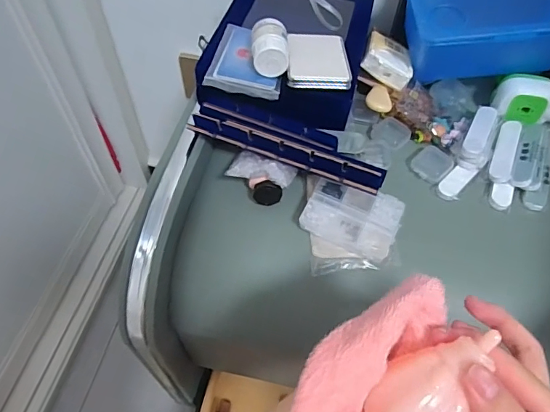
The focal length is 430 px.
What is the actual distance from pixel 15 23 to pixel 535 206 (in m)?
0.64

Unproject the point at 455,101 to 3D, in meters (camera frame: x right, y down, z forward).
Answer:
(0.203, -0.118, 0.475)

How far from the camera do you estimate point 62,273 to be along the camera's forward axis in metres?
0.80

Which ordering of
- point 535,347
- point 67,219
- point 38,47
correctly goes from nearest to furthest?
1. point 535,347
2. point 38,47
3. point 67,219

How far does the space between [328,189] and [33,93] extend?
47.8cm

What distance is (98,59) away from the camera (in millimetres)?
678

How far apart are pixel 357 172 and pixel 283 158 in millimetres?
67

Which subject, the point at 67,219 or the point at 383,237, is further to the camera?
the point at 67,219

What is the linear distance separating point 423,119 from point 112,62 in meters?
0.51

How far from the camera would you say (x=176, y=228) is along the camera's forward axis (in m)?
0.40

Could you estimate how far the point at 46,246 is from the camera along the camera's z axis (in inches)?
29.45

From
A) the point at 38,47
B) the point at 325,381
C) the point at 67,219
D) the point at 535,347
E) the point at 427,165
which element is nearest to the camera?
the point at 325,381

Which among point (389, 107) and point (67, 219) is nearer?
point (389, 107)

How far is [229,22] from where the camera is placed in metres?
0.44

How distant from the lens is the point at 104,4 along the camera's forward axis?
0.62 meters

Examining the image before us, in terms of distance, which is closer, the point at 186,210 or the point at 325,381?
the point at 325,381

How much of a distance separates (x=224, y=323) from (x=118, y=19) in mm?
484

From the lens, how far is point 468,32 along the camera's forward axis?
1.300 ft

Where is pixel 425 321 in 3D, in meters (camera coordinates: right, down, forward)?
(0.079, 0.060, 0.224)

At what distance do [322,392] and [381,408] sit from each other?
31 mm

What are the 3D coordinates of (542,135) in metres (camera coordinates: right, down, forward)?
(0.280, -0.074, 0.439)

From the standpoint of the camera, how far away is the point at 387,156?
433mm

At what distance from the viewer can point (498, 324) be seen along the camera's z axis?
0.802ft
